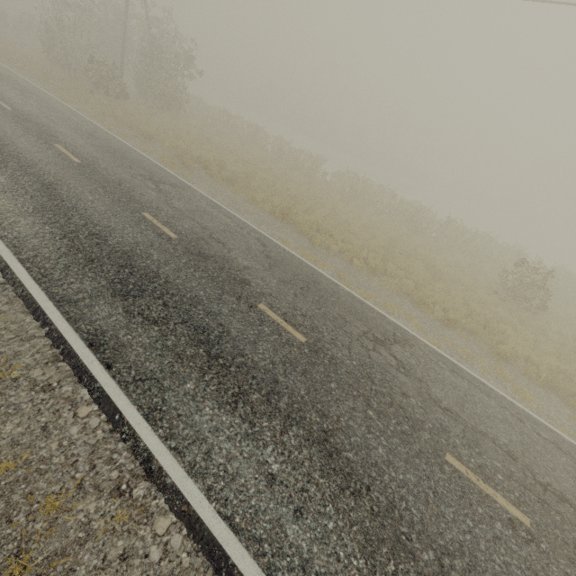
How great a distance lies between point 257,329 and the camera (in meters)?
6.55

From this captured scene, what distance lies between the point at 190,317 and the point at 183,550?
12.6 feet

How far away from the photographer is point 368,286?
1088 cm

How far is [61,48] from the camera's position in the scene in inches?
918

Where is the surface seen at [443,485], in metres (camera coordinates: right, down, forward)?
(2.66, 3.39, 4.94)

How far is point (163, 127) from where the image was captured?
19.2 m

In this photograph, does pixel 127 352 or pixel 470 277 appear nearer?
pixel 127 352

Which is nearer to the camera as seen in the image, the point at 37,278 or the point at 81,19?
the point at 37,278

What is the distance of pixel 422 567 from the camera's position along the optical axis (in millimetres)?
3904

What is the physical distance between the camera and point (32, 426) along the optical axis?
3951mm

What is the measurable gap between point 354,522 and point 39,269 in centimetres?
740

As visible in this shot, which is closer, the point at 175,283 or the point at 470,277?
the point at 175,283

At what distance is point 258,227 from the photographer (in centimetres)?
1188

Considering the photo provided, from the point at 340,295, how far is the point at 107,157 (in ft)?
36.3

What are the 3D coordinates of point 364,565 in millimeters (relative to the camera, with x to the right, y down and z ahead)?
(985, 3595, 3729)

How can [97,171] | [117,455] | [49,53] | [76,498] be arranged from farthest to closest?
[49,53], [97,171], [117,455], [76,498]

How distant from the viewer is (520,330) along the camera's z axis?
1177cm

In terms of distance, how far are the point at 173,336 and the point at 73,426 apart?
2037 mm

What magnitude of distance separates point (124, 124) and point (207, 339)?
60.8 ft

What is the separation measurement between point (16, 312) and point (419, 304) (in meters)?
11.6

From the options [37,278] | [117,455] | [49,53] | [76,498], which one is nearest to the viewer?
[76,498]
